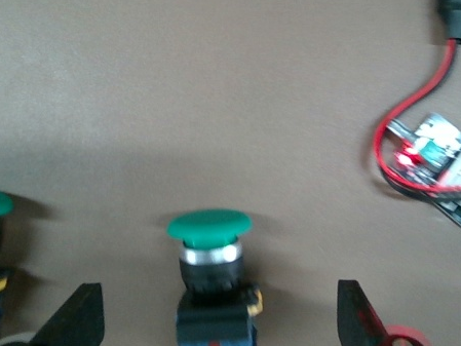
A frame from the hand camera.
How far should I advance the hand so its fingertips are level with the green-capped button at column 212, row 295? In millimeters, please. 15
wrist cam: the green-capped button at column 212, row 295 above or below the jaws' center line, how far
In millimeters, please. down 9
